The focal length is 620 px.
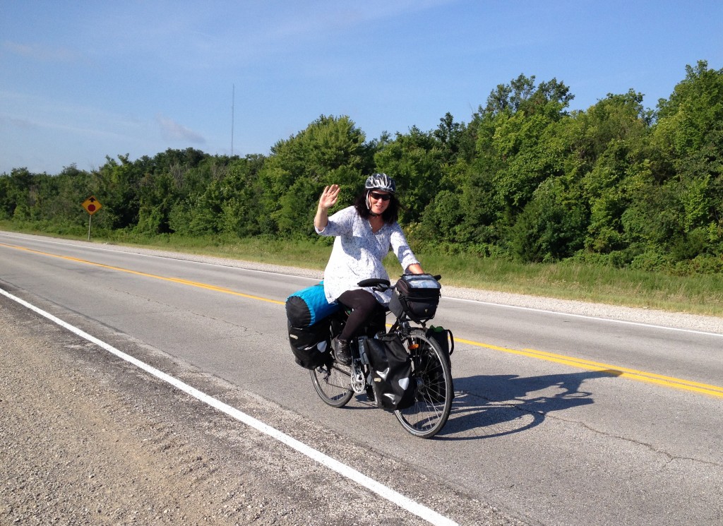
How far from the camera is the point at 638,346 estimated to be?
912 cm

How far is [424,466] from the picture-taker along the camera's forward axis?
4332 mm

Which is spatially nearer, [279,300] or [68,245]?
[279,300]

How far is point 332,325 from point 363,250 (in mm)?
755

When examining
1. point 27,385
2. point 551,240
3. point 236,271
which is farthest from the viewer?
point 551,240

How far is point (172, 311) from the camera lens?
38.9 ft

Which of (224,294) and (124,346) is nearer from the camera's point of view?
(124,346)

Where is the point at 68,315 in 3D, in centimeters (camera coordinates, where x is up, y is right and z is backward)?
(-94, -520, -1099)

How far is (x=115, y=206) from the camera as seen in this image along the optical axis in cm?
6344

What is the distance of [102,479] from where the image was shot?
4.07 metres

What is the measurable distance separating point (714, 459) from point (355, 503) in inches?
108

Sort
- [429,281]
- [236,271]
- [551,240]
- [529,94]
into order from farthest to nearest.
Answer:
[529,94] > [551,240] > [236,271] > [429,281]

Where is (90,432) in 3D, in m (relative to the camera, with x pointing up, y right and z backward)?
(-1.36, -2.18, -4.98)

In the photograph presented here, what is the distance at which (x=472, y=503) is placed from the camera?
3.75 meters

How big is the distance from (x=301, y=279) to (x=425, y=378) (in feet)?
49.4

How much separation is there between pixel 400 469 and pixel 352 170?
140 feet

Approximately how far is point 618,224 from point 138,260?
23.9 metres

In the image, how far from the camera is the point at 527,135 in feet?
130

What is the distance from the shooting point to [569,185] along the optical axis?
115ft

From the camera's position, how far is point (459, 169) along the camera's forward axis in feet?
153

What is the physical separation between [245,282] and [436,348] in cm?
1400

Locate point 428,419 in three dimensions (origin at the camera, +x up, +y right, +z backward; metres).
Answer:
(-1.25, 0.53, -4.95)

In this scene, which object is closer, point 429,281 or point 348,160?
point 429,281
